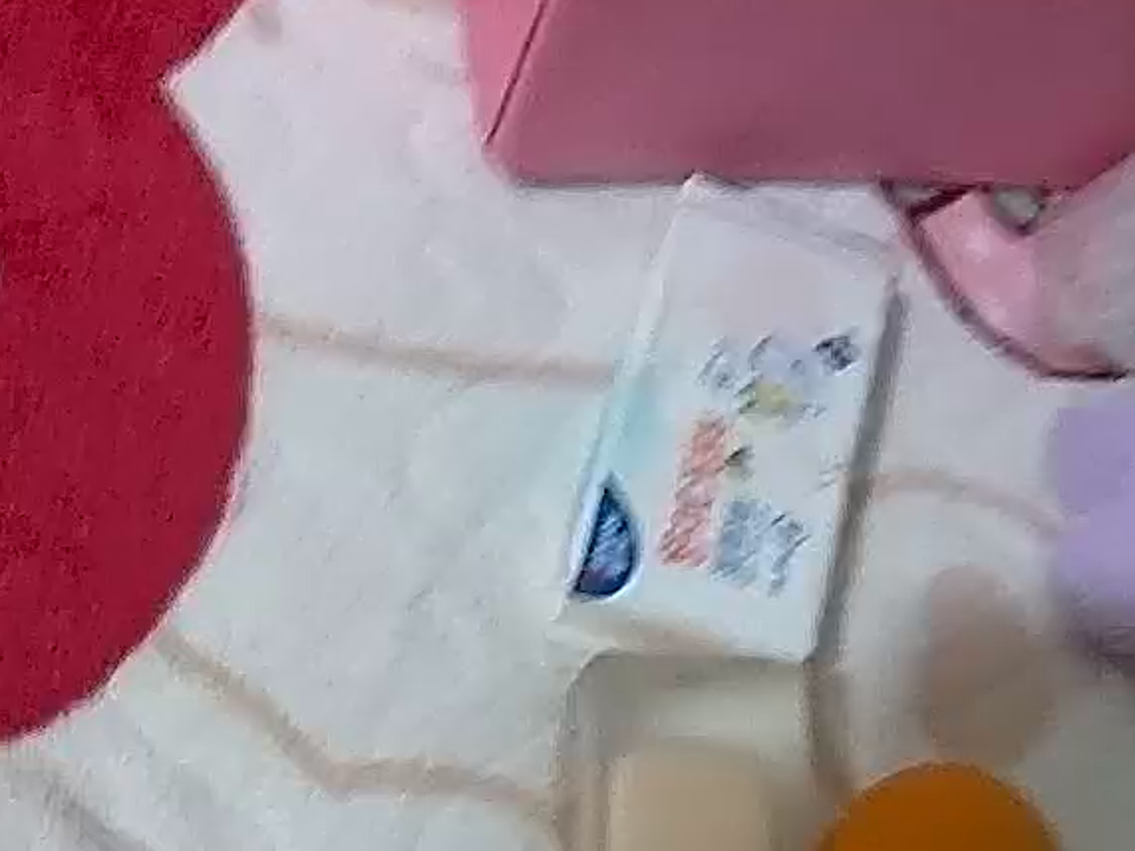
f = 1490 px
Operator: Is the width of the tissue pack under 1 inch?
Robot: No
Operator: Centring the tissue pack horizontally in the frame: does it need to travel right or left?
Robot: left
